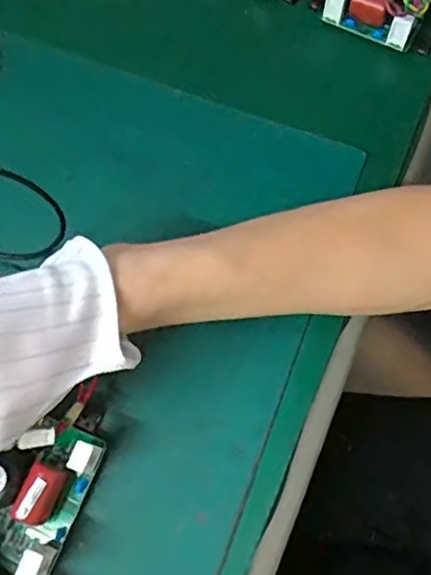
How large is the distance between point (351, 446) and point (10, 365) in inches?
16.08

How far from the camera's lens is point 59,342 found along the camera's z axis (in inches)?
9.97

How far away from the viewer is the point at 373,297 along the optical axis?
33.1 cm

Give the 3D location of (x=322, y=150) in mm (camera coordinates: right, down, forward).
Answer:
(76, -98, 401)

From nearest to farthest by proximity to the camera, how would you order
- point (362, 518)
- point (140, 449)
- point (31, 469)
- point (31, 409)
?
point (31, 409)
point (31, 469)
point (140, 449)
point (362, 518)

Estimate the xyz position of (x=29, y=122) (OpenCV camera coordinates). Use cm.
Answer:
(-13.6, -12.0, 41.3)

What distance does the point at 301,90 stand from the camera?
49.4cm

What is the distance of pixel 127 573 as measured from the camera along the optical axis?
1.041ft

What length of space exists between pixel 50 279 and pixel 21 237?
0.415 ft

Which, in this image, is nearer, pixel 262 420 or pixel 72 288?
pixel 72 288

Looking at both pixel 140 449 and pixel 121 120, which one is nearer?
pixel 140 449

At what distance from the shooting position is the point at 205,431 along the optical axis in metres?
0.343

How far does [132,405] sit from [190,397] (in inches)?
1.34

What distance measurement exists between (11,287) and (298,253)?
144 millimetres

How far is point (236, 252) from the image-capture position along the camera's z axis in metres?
0.290

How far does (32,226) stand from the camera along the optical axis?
377 mm

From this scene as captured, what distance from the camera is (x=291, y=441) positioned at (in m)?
0.341

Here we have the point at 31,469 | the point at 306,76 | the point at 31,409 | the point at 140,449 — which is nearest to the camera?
the point at 31,409

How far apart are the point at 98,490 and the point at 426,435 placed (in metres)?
0.368

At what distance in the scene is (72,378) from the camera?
259 mm

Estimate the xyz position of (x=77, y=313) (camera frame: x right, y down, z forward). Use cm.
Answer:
(-6.0, 1.1, 25.7)

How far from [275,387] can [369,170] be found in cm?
25.3
